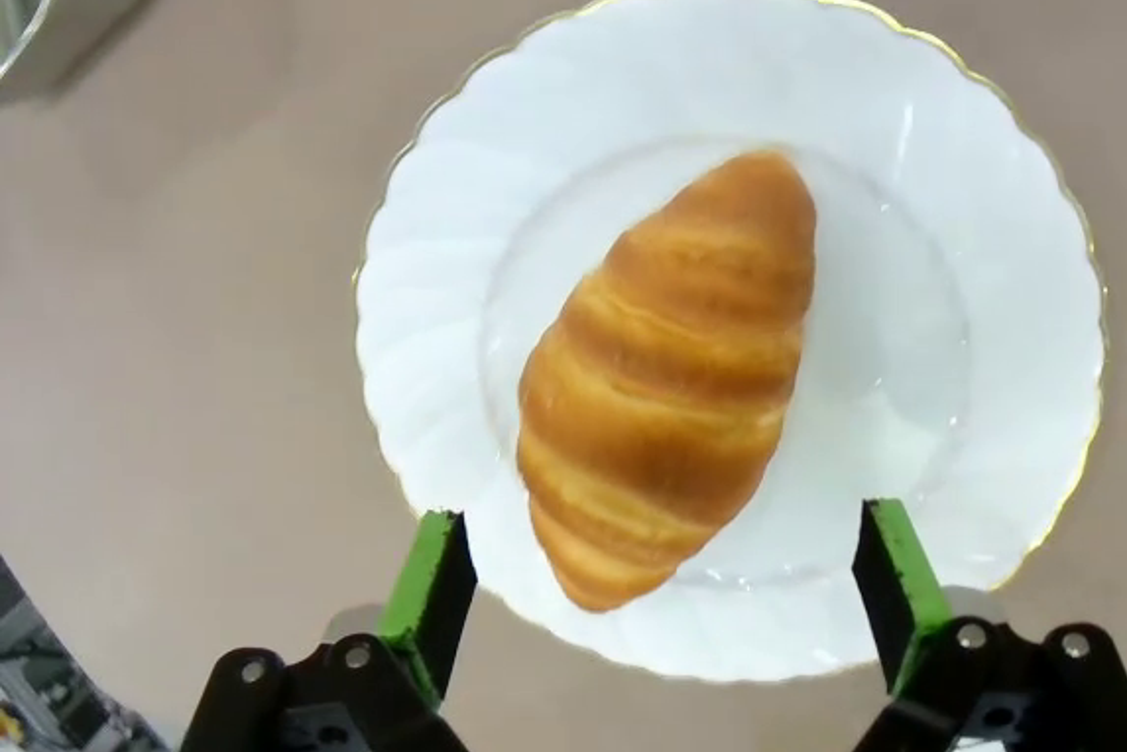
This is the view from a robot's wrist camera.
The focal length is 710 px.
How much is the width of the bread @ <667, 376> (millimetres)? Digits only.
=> 65
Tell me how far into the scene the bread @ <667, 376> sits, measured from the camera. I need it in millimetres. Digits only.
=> 162
